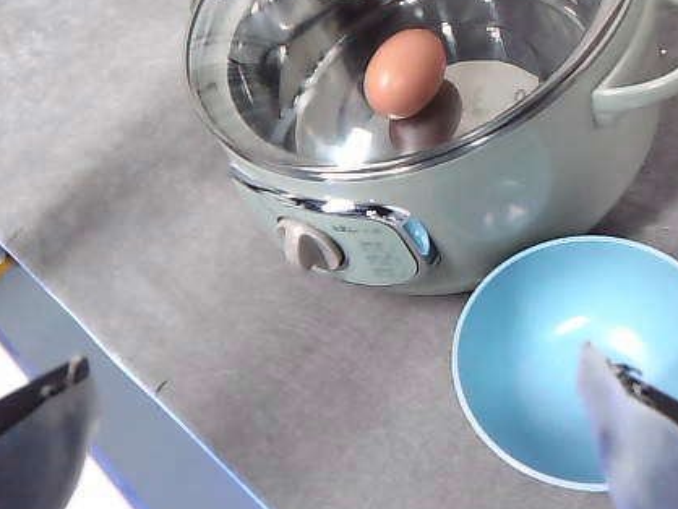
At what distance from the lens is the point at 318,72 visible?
455mm

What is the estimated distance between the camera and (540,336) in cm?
38.0

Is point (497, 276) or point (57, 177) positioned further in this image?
point (57, 177)

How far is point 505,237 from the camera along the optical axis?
1.165 ft

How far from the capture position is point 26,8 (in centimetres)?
77.6

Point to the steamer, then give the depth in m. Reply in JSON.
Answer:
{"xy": [493, 174], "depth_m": 0.320}

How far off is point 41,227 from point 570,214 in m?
0.423

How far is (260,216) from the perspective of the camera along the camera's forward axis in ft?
1.285

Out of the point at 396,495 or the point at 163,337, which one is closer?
the point at 396,495

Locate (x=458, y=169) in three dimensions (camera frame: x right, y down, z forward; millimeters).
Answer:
(51, -37, 313)

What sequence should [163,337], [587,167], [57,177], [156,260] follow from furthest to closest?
1. [57,177]
2. [156,260]
3. [163,337]
4. [587,167]

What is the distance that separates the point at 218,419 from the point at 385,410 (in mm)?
106

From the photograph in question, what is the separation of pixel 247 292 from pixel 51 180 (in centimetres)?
24.2

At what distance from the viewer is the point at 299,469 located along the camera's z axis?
41.2 cm

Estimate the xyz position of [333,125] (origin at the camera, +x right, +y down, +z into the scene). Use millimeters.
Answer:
(-4, -81, 453)

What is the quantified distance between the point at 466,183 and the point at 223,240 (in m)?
0.240

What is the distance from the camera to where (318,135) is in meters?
0.445

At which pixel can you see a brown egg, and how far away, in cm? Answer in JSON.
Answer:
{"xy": [406, 72], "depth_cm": 40.9}

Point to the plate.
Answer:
(594, 352)

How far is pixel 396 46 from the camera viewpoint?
0.416 m
